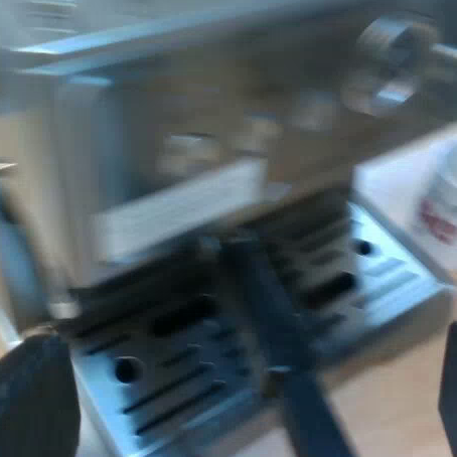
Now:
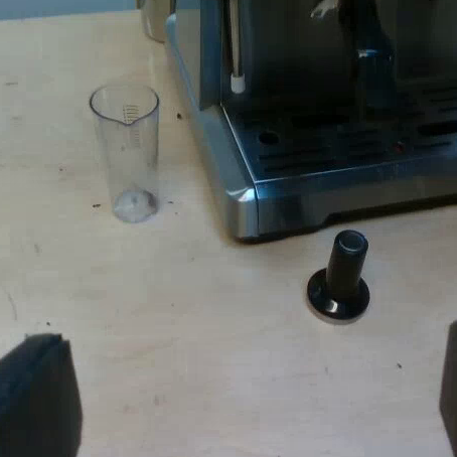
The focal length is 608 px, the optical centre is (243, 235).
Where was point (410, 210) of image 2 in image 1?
hidden
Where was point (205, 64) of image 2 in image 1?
[16, 293]
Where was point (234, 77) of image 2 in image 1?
[63, 302]
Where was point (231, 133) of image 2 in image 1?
[72, 375]
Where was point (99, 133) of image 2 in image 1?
out of view
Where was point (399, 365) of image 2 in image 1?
out of view
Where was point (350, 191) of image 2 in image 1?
[249, 424]
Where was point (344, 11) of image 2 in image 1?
[220, 263]
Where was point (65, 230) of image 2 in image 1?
out of view
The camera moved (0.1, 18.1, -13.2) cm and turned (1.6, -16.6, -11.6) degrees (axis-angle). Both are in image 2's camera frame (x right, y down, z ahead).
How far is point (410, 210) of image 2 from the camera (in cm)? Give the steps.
Same point in image 1: hidden, so can't triangulate
Estimated depth ~ 56.7 cm
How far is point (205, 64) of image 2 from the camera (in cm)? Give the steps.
Same point in image 1: (16, 293)
Lens distortion: small
With the camera's turn undone = (16, 293) rotated by (-1.6, 16.6, 11.6) degrees = (192, 279)
Parallax in y = 279 - 64 = 215 px
Pixels from centre = 279 - 235 = 44 px
Depth = (focal length * move down - pixels from centre * move ahead) / parallax = (608 * 18.1 - 44 * (-13.2)) / 215 = (11004.8 - (-580.8)) / 215 = 11585.6 / 215 = 53.9 cm
